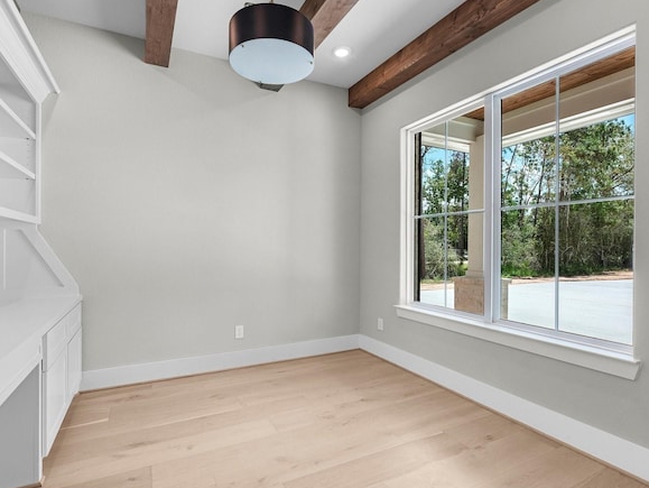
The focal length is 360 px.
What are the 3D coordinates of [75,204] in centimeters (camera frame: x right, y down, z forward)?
(-199, -31, 284)

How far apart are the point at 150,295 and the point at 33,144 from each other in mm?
1427

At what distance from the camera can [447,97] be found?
3.06 metres

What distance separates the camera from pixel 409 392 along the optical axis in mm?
2973

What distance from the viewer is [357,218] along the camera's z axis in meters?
4.17

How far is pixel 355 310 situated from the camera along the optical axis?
13.6ft

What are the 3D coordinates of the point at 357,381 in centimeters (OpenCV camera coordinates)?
(28, 120, 317)

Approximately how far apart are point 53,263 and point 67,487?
1555 mm

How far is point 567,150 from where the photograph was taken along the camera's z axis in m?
2.39

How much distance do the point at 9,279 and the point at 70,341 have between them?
64cm

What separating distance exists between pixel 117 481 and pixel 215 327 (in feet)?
5.30

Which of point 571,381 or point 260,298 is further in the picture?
point 260,298

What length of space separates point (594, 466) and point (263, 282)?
2750 mm

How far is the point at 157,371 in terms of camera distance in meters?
3.12

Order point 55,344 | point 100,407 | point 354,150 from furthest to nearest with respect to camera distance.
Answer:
point 354,150, point 100,407, point 55,344

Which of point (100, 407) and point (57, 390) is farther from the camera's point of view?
point (100, 407)

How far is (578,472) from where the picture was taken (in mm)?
1969

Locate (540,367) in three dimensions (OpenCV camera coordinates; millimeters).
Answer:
(1391, 795, 2376)

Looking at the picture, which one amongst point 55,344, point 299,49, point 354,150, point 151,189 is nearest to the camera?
point 299,49

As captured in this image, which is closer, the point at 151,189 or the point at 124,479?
the point at 124,479

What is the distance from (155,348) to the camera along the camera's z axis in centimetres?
312

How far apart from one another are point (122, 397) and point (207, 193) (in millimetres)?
1821

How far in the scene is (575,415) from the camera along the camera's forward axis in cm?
219
